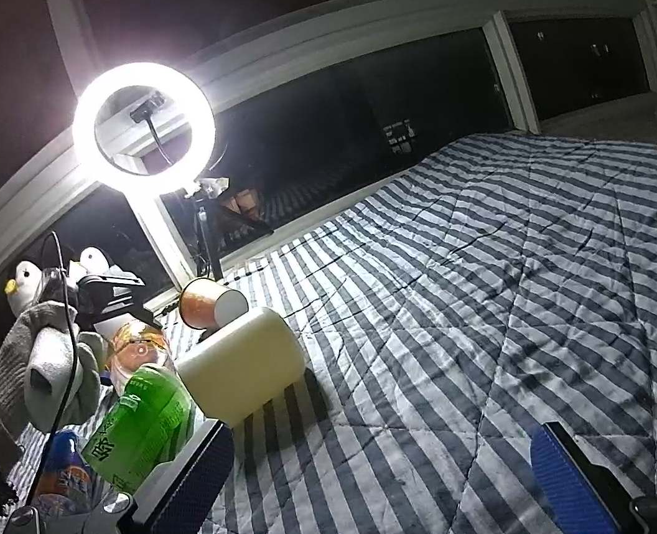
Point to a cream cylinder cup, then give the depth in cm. (x=242, y=370), 29.3 cm
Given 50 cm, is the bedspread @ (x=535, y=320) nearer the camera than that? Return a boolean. true
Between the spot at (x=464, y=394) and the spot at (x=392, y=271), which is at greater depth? spot at (x=392, y=271)
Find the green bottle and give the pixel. (x=142, y=426)
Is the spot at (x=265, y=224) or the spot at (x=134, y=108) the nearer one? spot at (x=134, y=108)
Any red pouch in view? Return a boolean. false
